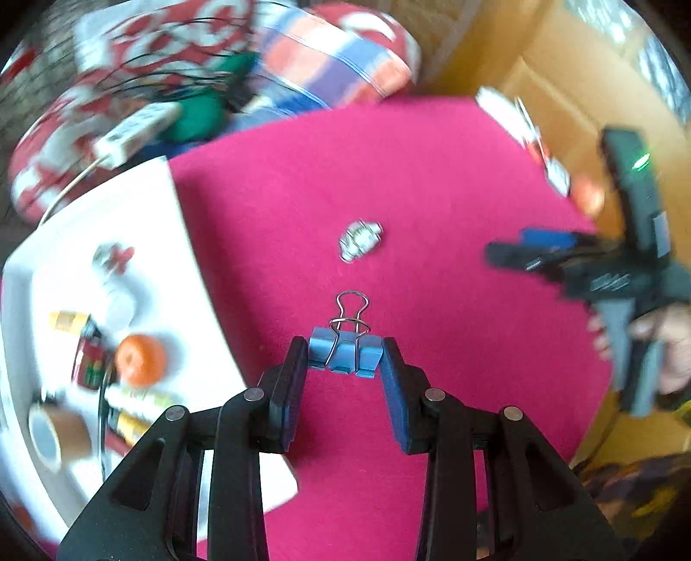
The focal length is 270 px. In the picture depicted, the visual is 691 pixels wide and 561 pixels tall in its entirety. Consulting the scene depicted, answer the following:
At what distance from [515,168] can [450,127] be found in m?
0.138

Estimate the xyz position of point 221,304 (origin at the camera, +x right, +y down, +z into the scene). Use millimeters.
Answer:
(-95, 18, 194)

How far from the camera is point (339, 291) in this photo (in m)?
0.219

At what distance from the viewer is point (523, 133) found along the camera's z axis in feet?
1.262

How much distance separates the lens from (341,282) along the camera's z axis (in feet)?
0.730

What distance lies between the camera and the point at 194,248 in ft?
0.676

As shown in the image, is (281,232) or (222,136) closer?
(281,232)

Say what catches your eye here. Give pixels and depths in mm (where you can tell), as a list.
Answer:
- blue binder clip (346, 352): 109 mm
- pink mat (432, 194): 283 mm
- tape roll (48, 432)
- white tray (143, 225): 201 mm
- orange ball (141, 359): 139 mm

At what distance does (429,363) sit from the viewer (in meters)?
0.211

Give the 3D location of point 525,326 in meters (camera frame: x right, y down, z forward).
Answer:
(0.205, 0.049, 0.244)

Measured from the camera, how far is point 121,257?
184 millimetres

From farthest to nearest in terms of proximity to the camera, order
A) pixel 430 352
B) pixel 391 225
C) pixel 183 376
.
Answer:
pixel 391 225 > pixel 430 352 > pixel 183 376

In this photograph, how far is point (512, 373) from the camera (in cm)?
22.0

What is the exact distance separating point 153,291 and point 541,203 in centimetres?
53.8

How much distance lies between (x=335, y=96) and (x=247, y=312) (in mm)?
336

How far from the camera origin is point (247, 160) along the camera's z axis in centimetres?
25.3

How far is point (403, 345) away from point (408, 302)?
38 mm

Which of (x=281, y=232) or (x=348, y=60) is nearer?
(x=281, y=232)
